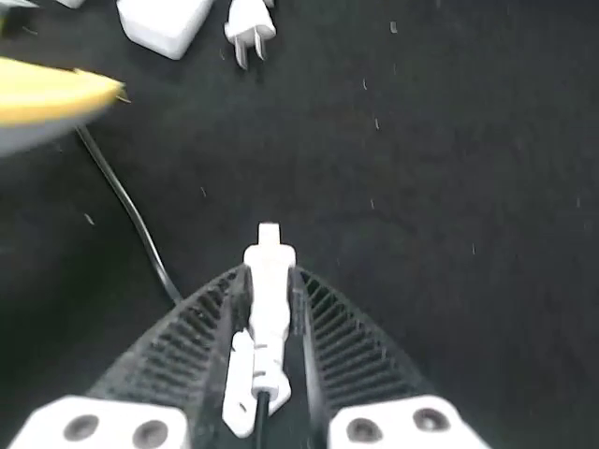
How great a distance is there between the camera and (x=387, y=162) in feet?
0.750

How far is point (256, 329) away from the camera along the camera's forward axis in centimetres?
12.0

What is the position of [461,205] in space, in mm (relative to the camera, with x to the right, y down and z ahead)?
(91, -7, 230)

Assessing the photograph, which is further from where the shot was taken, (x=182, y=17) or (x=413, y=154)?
(x=413, y=154)

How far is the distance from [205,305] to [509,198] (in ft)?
0.632

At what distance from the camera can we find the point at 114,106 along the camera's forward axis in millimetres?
213

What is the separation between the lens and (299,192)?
0.218 m

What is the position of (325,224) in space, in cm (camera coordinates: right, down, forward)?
(1.6, 0.3, 21.7)

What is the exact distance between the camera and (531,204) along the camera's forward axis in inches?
9.32

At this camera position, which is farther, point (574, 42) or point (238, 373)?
point (574, 42)

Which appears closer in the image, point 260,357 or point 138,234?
point 260,357

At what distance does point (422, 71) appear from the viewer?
0.243 meters

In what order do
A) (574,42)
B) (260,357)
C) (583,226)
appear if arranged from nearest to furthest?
(260,357)
(583,226)
(574,42)

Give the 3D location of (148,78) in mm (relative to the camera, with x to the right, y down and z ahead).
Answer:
(-74, -72, 218)

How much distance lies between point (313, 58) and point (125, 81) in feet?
0.324

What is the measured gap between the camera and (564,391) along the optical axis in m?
0.219

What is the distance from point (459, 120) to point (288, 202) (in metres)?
0.109

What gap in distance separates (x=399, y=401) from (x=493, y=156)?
19.8 cm

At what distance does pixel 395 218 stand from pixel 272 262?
11.0cm

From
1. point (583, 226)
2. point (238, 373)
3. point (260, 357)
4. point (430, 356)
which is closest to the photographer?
point (260, 357)

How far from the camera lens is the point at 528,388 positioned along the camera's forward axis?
0.217 metres

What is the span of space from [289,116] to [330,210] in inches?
2.14

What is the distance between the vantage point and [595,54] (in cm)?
26.6
